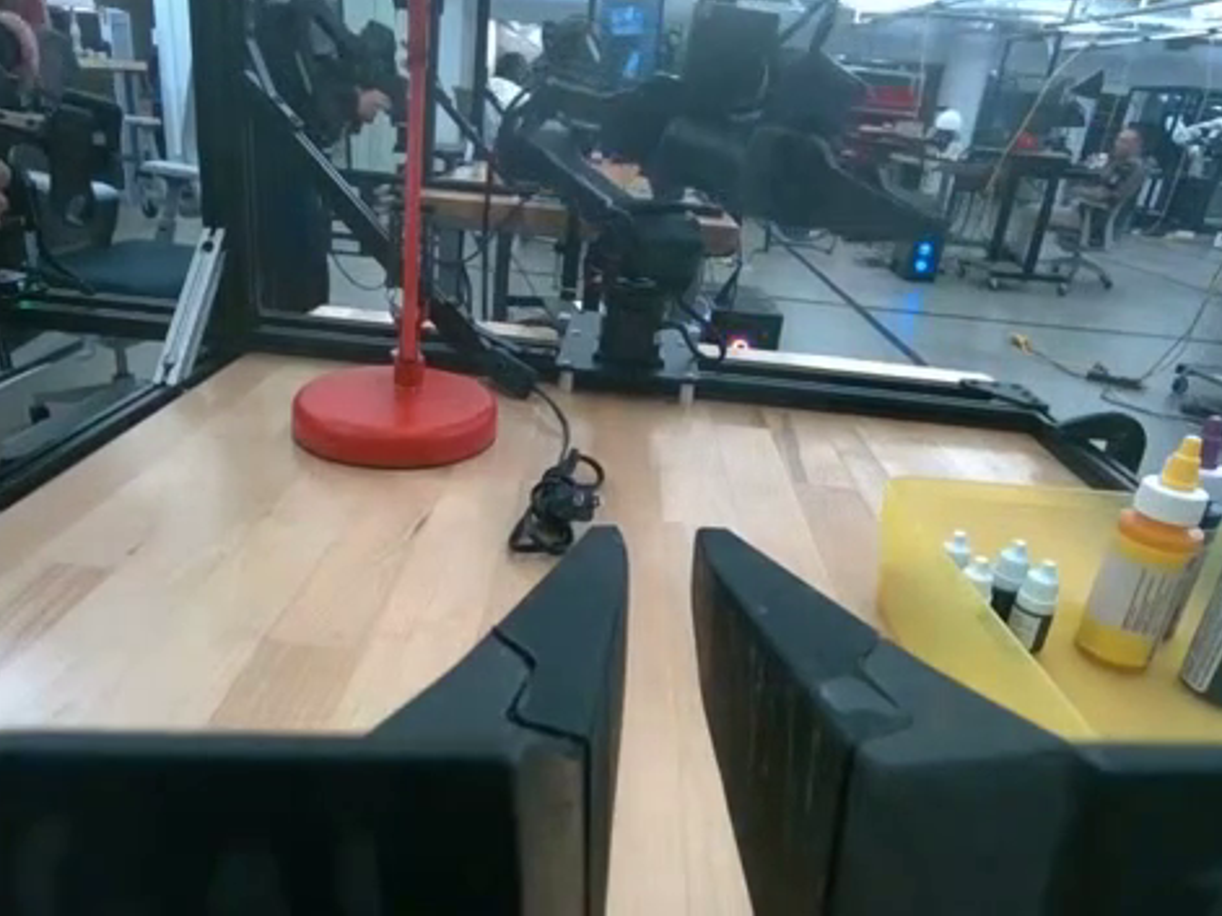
the taller yellow bottle at (x=1161, y=538) major axis length ... 4.7 inches
depth to the taller yellow bottle at (x=1161, y=538) ... 15.6 inches
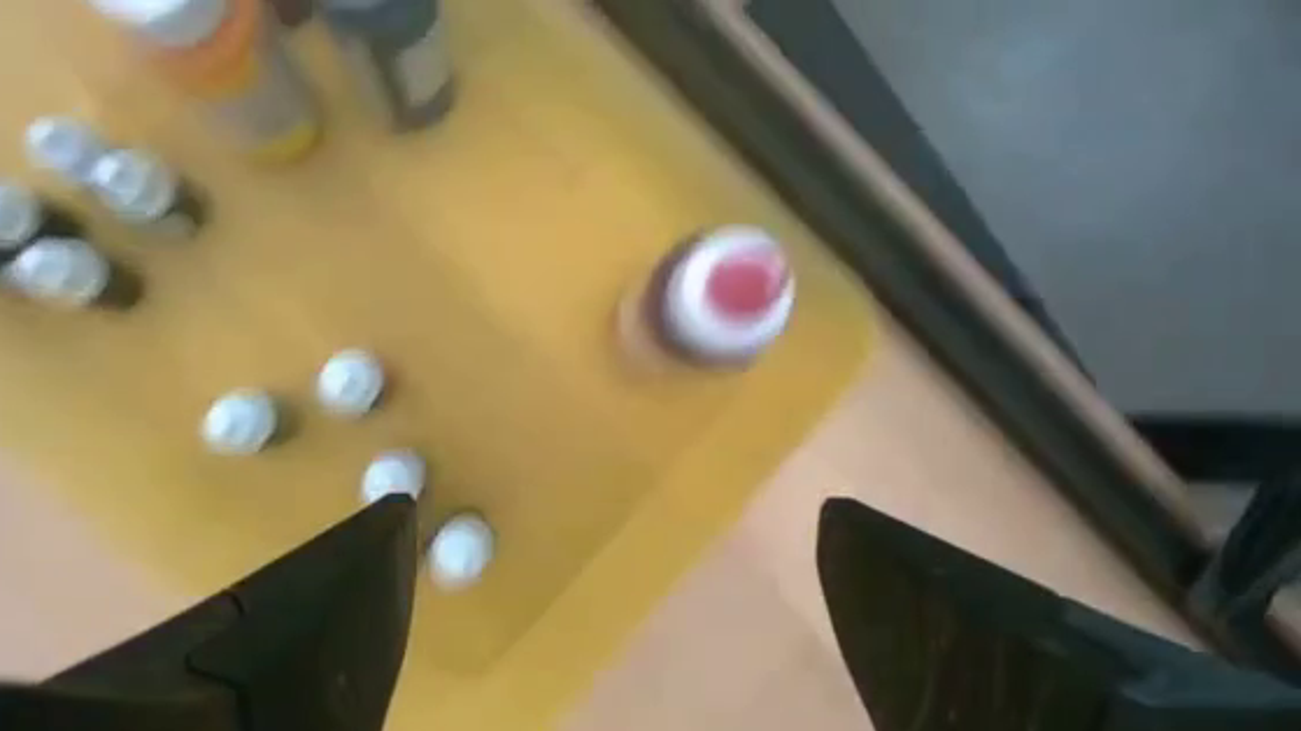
depth to the small bottle at (x=387, y=80) ... 8.4 inches
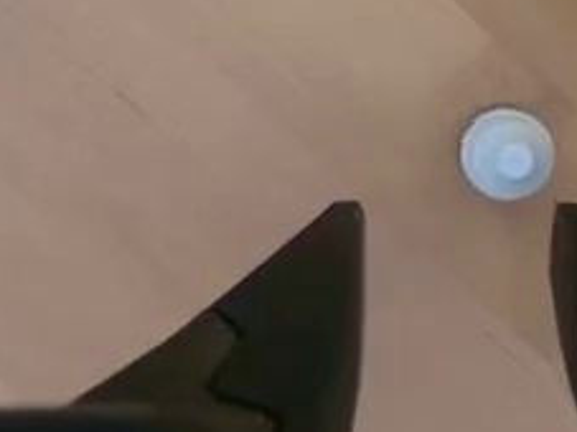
depth to the white cap at (x=509, y=151) ... 7.1 inches
